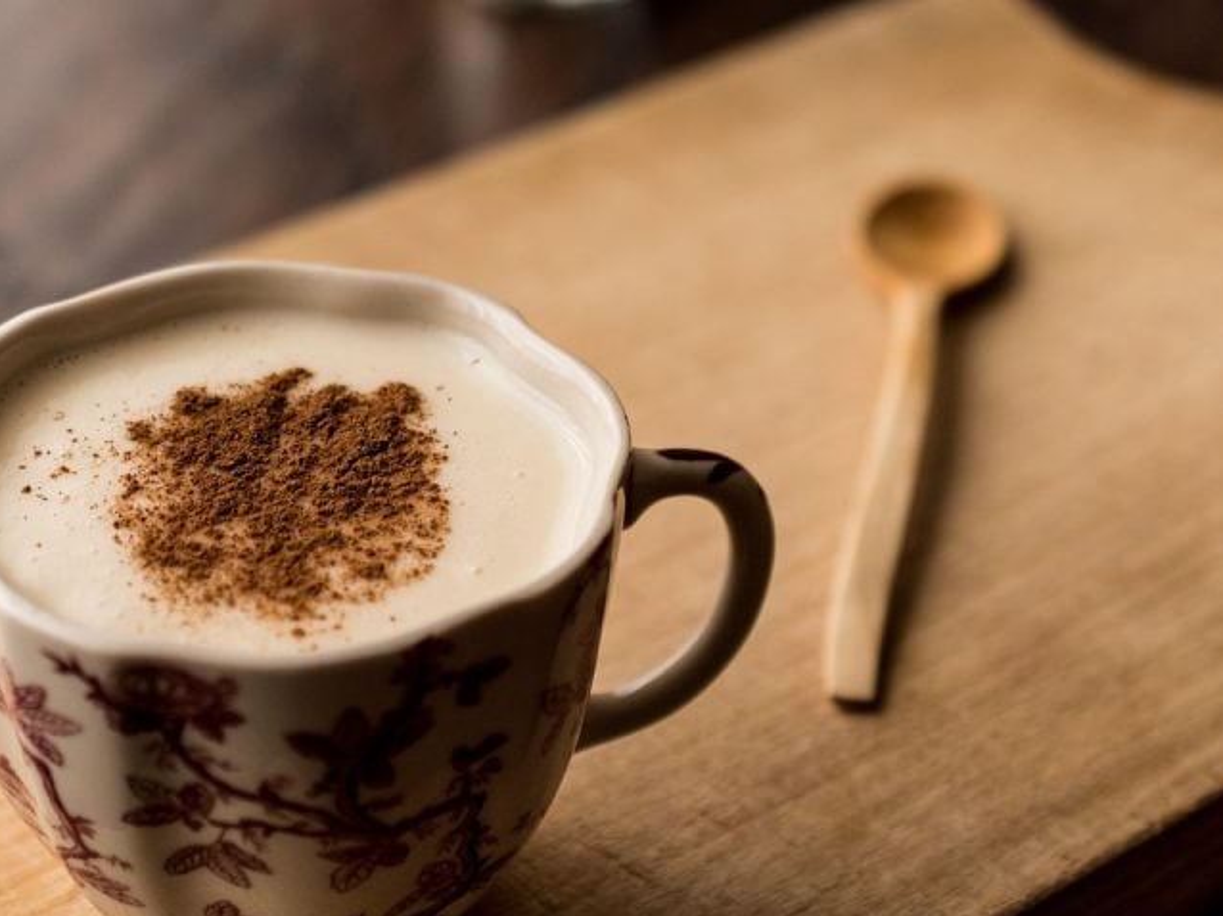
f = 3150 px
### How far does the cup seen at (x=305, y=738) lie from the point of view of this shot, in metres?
about 0.363 m

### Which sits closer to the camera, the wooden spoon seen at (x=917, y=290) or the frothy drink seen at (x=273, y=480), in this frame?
the frothy drink

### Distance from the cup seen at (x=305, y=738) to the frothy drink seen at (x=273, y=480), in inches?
about 1.7 in

